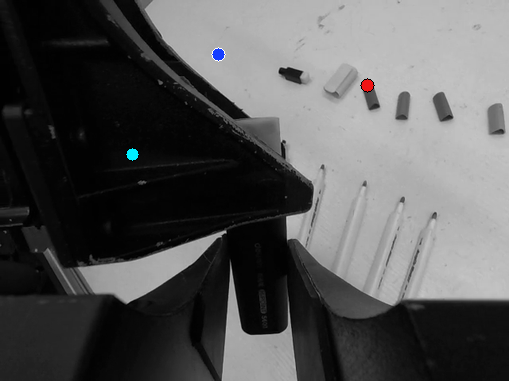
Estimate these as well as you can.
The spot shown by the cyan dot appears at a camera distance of 93mm.
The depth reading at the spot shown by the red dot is 359mm.
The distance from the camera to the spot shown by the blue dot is 452mm.
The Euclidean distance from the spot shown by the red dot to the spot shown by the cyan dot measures 332mm.
